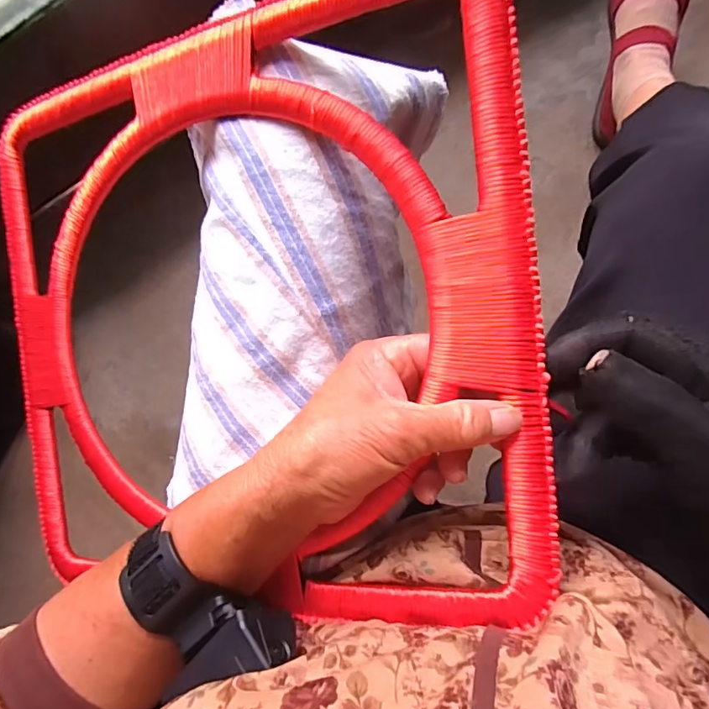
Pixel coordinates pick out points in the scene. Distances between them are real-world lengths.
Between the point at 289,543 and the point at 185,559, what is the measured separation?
5.1 cm

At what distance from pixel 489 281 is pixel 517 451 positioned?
0.083m

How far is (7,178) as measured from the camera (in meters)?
0.316

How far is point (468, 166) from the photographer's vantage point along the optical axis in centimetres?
73.7

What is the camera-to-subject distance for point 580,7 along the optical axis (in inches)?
30.56

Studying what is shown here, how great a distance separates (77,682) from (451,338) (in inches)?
9.72

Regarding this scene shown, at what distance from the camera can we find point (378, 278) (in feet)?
0.956

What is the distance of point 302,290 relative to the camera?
261 millimetres

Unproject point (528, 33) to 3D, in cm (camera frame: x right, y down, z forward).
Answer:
(25.5, -47.9, 76.1)

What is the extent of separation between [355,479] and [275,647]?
82 millimetres

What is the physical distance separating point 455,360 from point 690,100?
0.409 meters

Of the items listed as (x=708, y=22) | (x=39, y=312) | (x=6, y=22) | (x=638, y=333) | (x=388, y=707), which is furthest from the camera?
(x=708, y=22)

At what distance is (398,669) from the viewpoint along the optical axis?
193 mm

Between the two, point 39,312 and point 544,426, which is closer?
point 544,426

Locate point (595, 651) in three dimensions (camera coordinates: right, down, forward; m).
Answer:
(0.098, 0.123, 0.202)

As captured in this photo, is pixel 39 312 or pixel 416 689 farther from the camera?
pixel 39 312

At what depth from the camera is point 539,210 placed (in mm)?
740

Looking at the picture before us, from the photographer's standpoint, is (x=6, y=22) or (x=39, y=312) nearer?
(x=39, y=312)

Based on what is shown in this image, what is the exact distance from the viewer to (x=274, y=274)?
0.259 metres

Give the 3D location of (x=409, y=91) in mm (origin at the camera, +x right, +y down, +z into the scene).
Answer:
(31, -158, 298)

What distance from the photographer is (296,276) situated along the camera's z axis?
26.1cm

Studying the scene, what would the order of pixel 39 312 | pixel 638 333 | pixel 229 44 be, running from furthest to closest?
pixel 39 312, pixel 229 44, pixel 638 333

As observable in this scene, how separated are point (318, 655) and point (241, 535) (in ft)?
0.200
